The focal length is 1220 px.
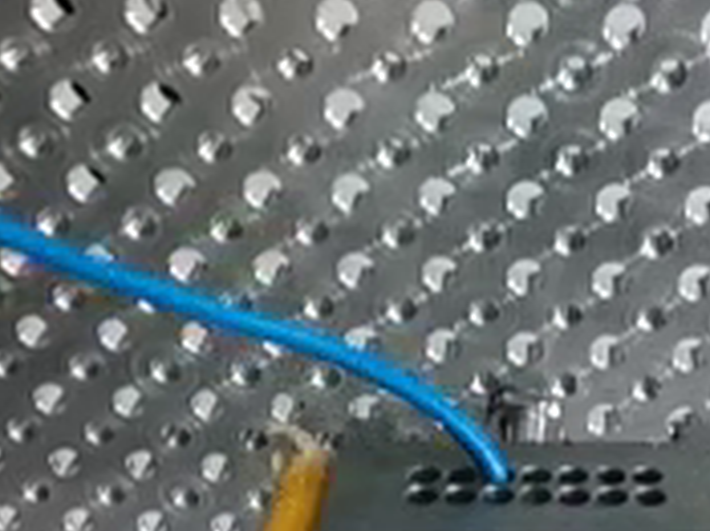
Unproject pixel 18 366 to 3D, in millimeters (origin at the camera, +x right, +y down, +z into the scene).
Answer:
(-83, 26, 320)

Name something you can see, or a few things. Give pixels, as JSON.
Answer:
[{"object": "blue cable", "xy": [62, 265]}]

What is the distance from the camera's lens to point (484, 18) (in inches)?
10.07

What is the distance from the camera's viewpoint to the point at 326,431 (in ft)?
1.03

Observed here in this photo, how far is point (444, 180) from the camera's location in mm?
275

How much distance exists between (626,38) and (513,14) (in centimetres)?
2.4

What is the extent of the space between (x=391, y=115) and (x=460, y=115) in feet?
0.05

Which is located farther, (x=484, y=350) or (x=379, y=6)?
(x=484, y=350)

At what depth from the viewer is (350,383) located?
1.001ft

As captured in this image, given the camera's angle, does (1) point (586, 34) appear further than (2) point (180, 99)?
No

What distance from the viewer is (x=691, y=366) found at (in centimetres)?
28.8

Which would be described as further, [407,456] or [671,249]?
[671,249]

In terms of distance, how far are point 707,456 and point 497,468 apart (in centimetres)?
2.2

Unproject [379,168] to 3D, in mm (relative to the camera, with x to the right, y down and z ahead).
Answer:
(6, -22, 276)

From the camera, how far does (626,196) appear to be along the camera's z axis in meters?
0.27

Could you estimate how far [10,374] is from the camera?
32.2 centimetres

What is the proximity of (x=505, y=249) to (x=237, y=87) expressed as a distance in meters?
0.07

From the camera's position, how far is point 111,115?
0.925 feet
